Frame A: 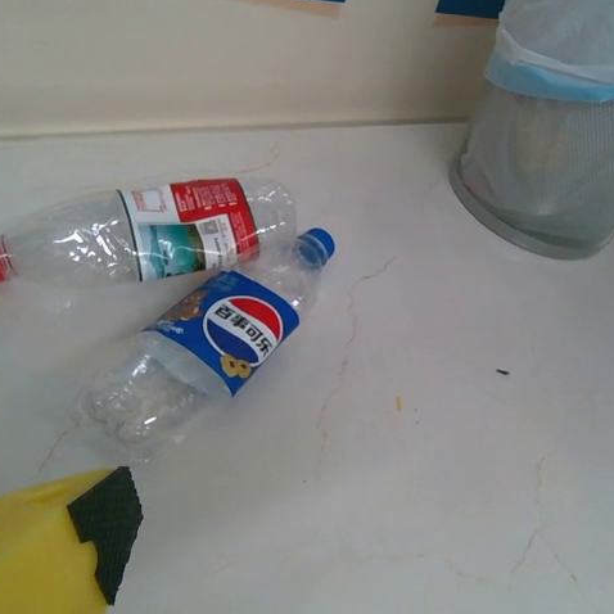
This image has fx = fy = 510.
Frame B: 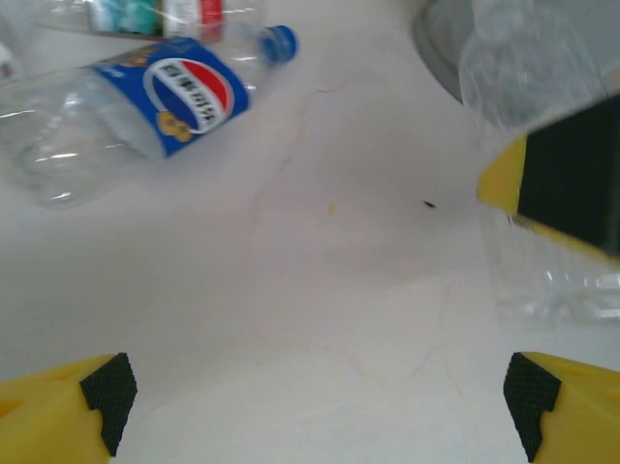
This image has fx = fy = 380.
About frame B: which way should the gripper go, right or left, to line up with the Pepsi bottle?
left

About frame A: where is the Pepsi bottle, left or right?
left

